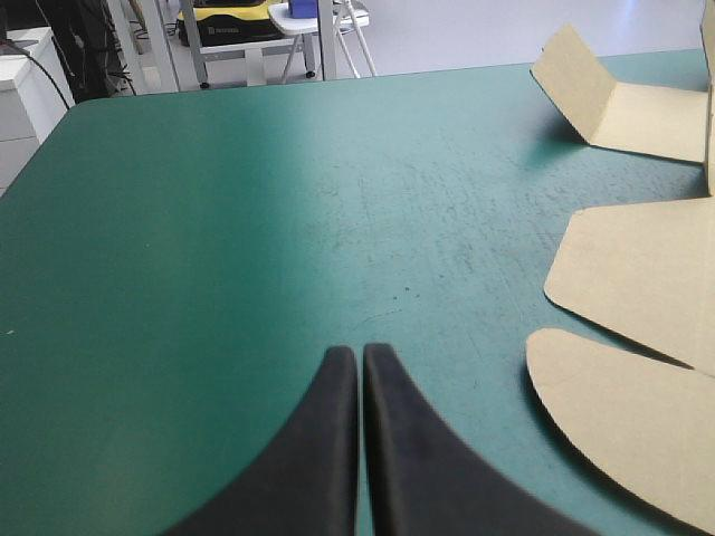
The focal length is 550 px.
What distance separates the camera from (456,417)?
12.41 inches

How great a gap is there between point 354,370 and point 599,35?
2972 millimetres

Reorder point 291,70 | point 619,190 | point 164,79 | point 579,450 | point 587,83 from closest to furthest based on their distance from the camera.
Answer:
point 579,450 → point 619,190 → point 587,83 → point 164,79 → point 291,70

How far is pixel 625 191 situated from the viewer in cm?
49.1

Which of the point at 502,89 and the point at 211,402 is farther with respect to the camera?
the point at 502,89

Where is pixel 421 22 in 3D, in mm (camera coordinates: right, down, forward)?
(362, -1150, 2931)

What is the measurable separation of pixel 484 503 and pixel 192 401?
300mm

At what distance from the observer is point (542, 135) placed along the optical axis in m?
0.579

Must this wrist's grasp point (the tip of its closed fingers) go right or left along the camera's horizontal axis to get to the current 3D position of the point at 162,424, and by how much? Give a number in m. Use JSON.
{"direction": "left", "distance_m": 0.112}

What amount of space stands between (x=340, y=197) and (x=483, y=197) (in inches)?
5.06

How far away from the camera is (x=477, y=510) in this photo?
2.42 inches

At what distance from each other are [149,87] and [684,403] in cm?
208.8

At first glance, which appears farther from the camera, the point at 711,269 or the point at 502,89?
the point at 502,89

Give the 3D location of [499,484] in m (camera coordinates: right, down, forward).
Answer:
(0.018, 0.030, 0.068)

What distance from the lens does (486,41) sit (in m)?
2.662

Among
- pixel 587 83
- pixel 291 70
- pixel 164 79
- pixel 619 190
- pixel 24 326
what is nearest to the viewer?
pixel 24 326

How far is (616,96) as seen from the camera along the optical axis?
64.0cm

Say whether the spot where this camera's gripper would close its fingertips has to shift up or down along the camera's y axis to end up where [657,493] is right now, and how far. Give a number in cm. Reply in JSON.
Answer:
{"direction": "down", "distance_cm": 9.4}

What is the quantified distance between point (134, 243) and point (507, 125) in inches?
15.64

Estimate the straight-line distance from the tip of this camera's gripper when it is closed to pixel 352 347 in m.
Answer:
0.241

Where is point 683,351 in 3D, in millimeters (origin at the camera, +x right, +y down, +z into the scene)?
(204, 69, 345)

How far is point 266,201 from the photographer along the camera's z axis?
50.5cm

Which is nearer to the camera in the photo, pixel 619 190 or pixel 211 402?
pixel 211 402

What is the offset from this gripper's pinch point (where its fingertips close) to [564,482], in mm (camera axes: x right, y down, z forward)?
(106, 92, 163)

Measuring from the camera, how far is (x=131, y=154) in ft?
1.932

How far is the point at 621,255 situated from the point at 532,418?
0.568 ft

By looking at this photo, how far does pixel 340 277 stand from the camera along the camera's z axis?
0.416m
